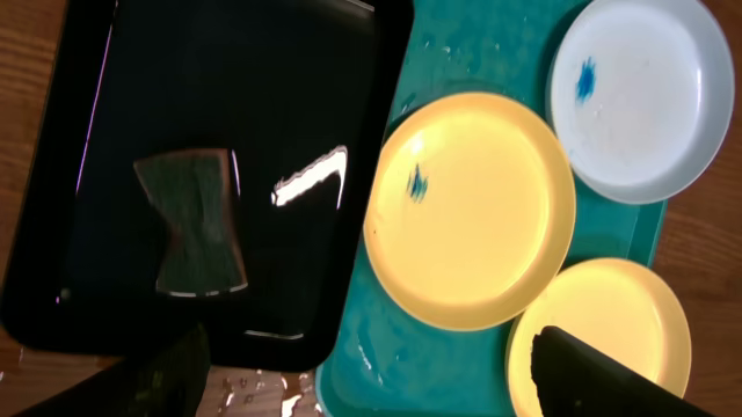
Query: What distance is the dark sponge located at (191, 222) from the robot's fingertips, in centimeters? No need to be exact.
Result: Distance is 18 cm.
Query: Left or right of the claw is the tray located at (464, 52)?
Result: For the tray located at (464, 52), it's right.
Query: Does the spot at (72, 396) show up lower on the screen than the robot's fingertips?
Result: Yes.
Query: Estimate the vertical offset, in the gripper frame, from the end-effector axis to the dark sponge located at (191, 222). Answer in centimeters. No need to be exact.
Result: The gripper should go 4 cm down.
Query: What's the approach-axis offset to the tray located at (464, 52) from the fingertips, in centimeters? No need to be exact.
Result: That'd be 26 cm.
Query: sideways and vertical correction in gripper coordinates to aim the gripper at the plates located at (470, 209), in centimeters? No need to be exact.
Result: Shift 8 cm to the right and 6 cm down.
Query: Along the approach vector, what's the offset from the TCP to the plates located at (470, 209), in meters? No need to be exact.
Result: 0.21 m ahead.
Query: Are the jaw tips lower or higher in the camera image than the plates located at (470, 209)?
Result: The jaw tips are lower in the camera image.
